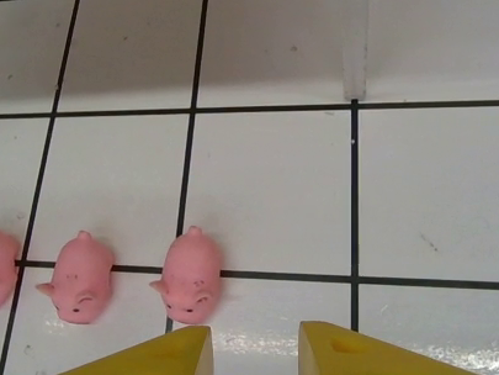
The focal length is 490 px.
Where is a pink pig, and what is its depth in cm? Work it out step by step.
Position in the image: (80, 288)
Edge pixels: (58, 315), (105, 245)
Size in the image = √((105 − 58)² + (315 − 245)²) = 84 px
True size ≈ 4.4 cm
Depth = focal length × true size / size in the image = 490 × 4.4 / 84 = 25.7 cm
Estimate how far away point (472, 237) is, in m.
0.251
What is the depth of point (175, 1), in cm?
33.9
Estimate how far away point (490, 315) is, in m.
0.238
